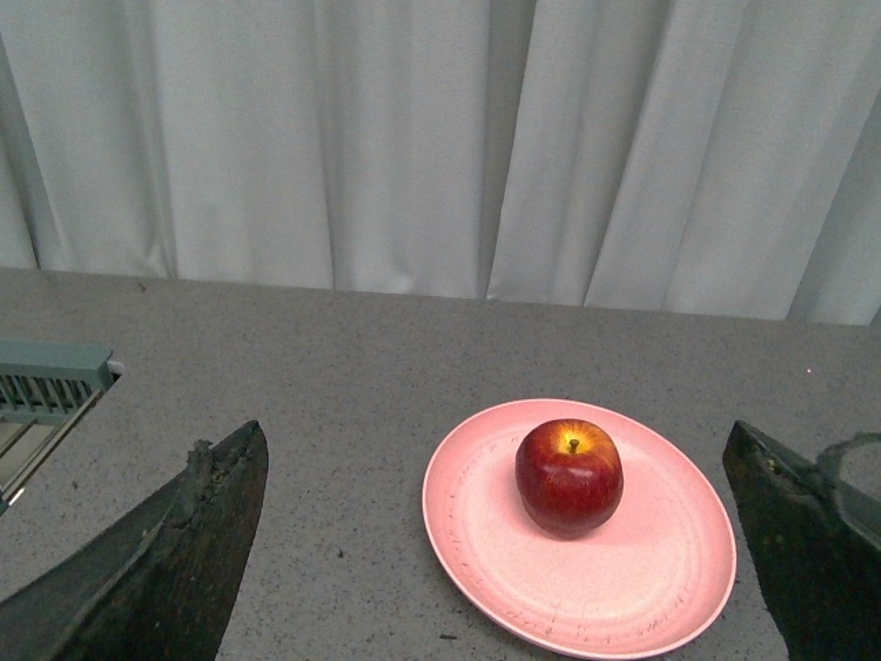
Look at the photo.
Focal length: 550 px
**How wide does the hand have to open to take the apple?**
About 7.4 cm, judging by the image.

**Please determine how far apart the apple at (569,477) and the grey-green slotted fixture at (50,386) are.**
roughly 54.3 cm

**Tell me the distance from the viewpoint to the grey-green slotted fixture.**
I'd estimate 57.7 cm.

